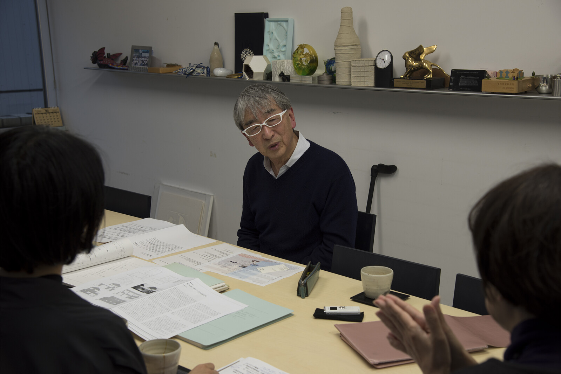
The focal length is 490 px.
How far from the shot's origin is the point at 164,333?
1.36 metres

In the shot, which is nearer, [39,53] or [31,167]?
[31,167]

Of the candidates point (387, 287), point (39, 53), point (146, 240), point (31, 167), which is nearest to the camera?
point (31, 167)

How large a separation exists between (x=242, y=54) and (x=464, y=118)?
5.37 ft

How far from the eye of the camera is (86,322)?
857mm

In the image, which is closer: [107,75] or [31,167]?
[31,167]

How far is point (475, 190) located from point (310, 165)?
3.48 feet

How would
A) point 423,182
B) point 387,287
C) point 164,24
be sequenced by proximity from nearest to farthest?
point 387,287 → point 423,182 → point 164,24

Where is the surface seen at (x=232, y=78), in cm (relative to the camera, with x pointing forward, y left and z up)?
(342, 33, 75)

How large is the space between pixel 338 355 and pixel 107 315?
63 cm

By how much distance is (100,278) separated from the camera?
177 centimetres

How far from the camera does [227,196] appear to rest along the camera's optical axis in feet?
13.0

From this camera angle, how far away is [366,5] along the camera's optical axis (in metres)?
2.91

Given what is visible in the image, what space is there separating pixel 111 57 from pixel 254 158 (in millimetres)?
2546

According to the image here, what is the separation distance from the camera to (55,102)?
5191 mm

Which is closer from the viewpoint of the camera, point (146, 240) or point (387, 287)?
point (387, 287)

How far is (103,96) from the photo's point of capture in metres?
4.74

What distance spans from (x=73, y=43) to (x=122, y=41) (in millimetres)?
808

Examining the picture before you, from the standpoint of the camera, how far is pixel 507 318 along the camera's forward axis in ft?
2.53

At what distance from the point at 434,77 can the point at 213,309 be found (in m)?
1.86

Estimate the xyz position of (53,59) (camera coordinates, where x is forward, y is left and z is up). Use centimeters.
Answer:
(510, 235, 132)

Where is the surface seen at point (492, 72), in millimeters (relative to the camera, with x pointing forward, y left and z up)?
(2523, -1087, 588)

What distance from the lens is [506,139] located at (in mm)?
2572
